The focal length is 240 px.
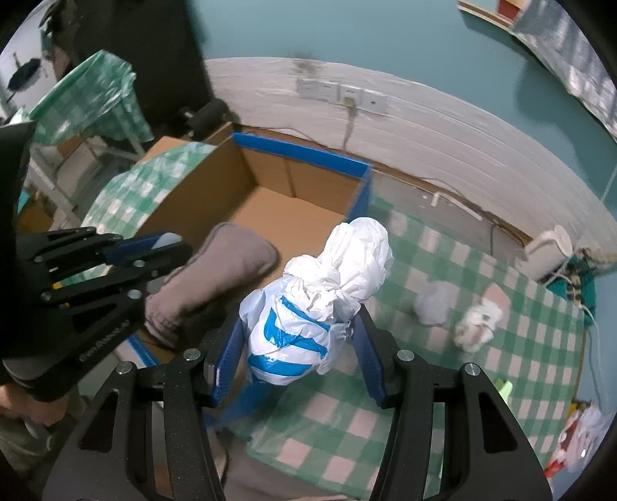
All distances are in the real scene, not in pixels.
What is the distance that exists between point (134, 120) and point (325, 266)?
828 millimetres

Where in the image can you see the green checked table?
(501, 373)

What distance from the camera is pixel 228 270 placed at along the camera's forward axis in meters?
0.283

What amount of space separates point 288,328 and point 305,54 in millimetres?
871

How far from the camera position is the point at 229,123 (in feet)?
3.235

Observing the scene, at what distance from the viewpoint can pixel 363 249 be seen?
0.327 ft

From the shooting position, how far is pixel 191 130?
0.869m

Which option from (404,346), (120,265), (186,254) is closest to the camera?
(120,265)

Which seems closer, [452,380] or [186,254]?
[452,380]

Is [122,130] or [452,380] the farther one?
[122,130]

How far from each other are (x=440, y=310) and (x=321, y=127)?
85.0 cm

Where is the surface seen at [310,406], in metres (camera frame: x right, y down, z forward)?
(0.014, 0.182, 0.234)

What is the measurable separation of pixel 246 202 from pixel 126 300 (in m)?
0.320

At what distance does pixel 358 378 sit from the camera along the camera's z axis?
0.252 m

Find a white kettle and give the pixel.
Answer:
(548,247)

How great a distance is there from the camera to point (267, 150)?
0.316 meters

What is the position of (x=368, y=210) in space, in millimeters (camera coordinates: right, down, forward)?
(105, -58, 342)

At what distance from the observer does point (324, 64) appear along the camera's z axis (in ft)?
2.032

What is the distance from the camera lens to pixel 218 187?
350mm
